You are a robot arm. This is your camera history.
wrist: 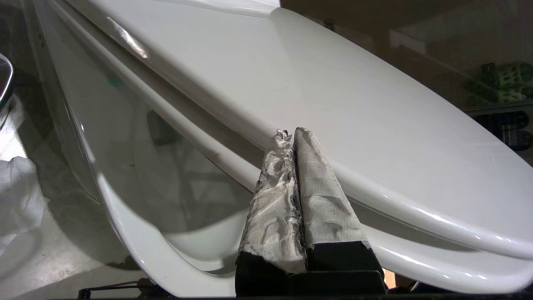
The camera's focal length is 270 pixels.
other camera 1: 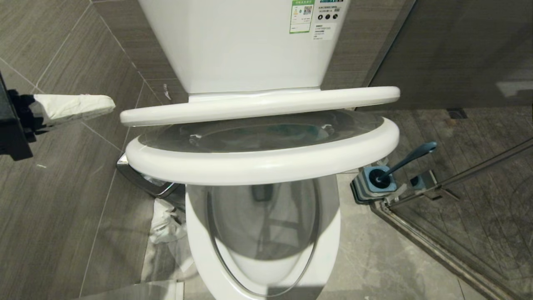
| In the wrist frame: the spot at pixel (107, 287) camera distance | 68.5 cm |
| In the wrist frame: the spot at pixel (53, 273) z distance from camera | 61.9 cm |
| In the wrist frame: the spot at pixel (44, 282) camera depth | 60.6 cm |
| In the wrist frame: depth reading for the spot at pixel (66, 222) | 63.7 cm |
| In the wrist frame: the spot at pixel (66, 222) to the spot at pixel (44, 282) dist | 13.4 cm |
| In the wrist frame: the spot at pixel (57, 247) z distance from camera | 62.5 cm |
